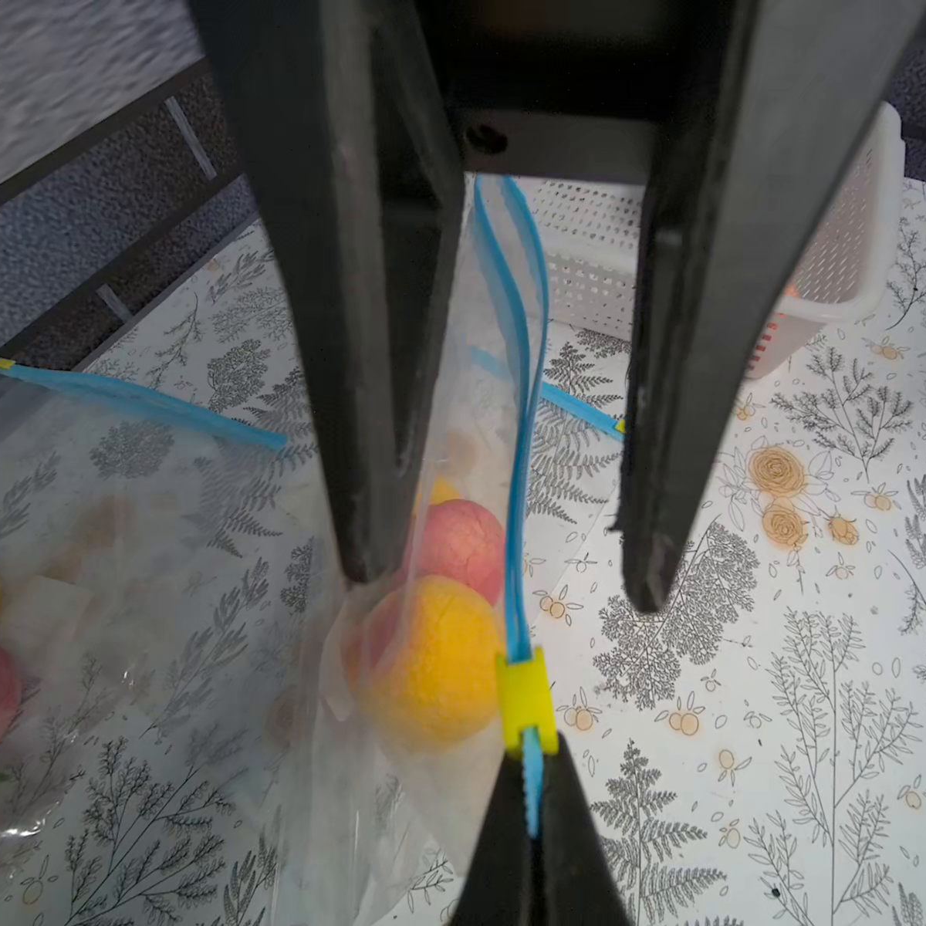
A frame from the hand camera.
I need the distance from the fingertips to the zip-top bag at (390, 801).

9.2 inches.

